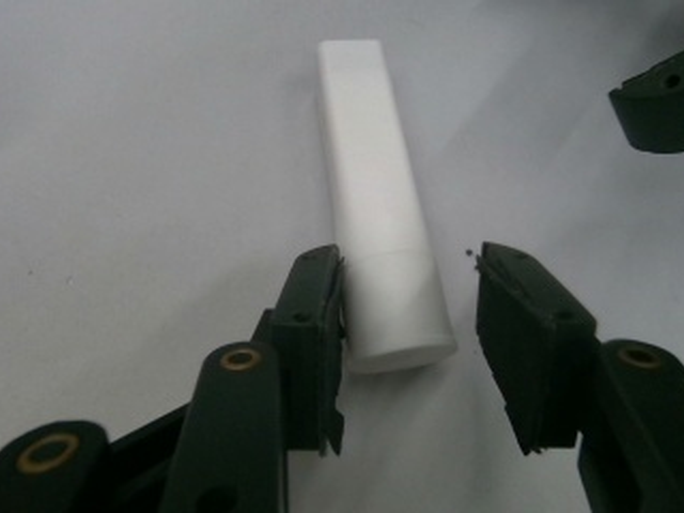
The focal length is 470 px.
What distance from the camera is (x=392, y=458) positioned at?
10.6 cm

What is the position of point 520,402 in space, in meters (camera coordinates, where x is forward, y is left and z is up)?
(0.075, -0.030, -0.024)

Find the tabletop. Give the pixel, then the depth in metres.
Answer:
(80,169), 0.129 metres

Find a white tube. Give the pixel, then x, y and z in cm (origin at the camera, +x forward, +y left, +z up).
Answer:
(379, 193), at (9.5, -0.8, 1.3)

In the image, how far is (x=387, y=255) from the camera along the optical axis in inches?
3.47

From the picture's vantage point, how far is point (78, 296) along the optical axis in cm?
11.5

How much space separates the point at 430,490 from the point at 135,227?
0.320 ft

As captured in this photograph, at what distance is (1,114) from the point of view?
0.439ft

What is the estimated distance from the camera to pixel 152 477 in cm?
6.2

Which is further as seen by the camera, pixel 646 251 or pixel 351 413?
pixel 646 251

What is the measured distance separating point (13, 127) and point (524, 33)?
0.166m

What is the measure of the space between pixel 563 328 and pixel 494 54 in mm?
123

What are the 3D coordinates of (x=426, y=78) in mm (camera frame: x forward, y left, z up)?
(151, -28, 59)

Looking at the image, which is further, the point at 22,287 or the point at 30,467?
the point at 22,287

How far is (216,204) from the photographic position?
0.128m

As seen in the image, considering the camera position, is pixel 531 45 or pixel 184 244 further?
pixel 531 45

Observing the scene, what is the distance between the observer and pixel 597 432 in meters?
0.066

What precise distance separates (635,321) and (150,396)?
12.5 cm

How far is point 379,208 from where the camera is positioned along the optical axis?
0.093m
